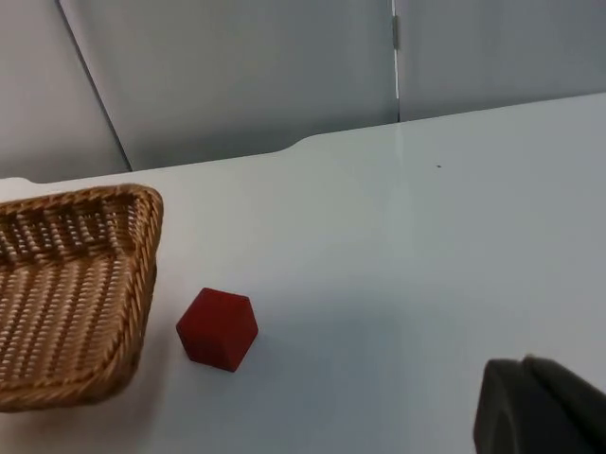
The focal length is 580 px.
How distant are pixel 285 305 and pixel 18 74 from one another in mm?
507

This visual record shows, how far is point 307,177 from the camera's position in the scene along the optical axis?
0.731 metres

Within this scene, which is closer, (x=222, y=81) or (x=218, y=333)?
(x=218, y=333)

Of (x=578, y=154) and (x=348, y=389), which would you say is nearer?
(x=348, y=389)

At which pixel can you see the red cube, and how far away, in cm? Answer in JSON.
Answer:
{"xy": [219, 327], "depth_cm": 49.1}

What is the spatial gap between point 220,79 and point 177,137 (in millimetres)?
115

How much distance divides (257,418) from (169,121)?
1.632 ft

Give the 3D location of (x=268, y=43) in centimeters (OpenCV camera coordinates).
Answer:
(-4.3, -25.8, 74.8)

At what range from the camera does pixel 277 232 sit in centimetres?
65.4

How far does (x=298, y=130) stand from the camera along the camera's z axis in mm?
836

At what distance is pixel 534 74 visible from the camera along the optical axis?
775 millimetres

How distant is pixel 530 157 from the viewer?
2.264 ft

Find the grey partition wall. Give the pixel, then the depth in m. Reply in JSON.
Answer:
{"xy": [238, 77], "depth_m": 0.780}

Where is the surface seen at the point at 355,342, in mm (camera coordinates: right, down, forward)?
(48, 90, 519)

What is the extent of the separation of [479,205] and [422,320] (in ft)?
0.588

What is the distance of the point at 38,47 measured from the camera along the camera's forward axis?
750mm

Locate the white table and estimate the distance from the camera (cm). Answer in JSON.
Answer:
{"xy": [426, 285], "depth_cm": 55.9}

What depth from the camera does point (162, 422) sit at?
48.5cm

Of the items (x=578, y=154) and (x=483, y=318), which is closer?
(x=483, y=318)

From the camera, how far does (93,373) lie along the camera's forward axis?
378mm
